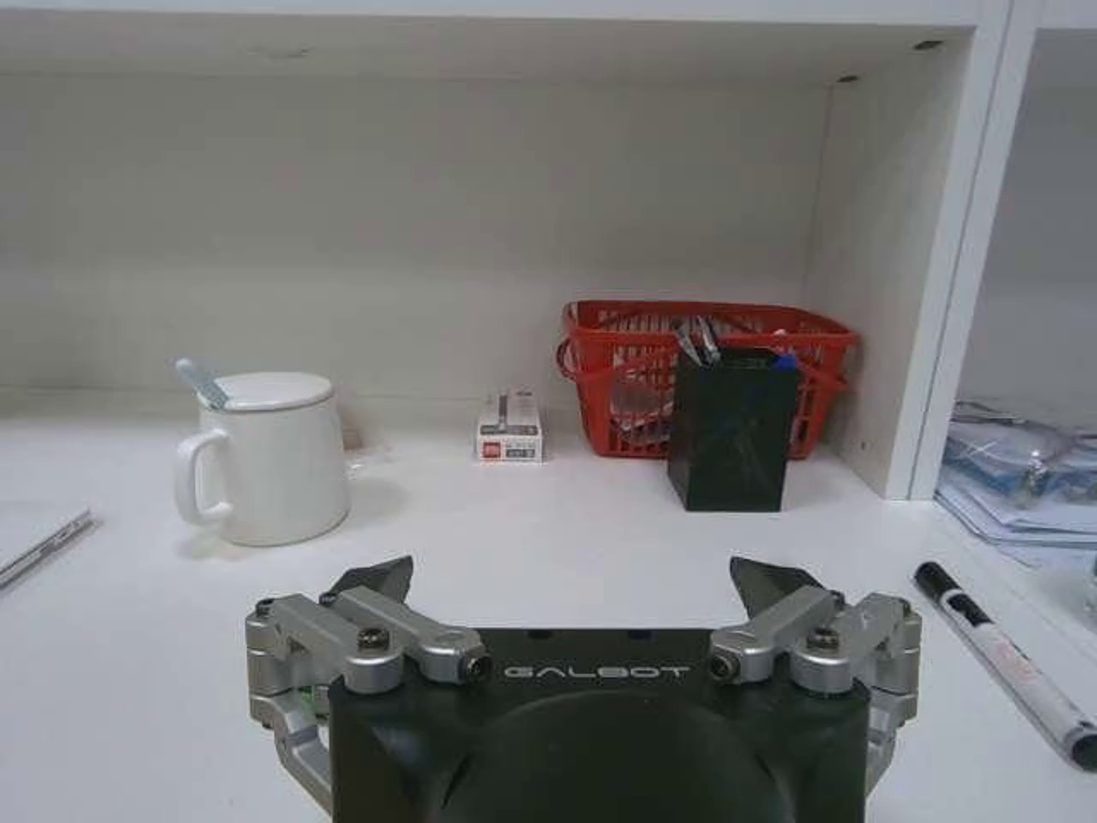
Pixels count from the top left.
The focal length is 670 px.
For a two-finger grasp, how wide is the black pen holder in mm? Roughly is fine. Say it as you would aloud.
eighty-four millimetres

Would the white mug go between two walls 200 millimetres apart? Yes or no?
yes

If you measured the black pen holder with a tape, what would you get along its longest side in mm? Roughly is fine. Say it as you would aloud.
one hundred twenty-four millimetres

Ranking the white mug and the red basket by distance from the camera, which comes out farther?
the red basket

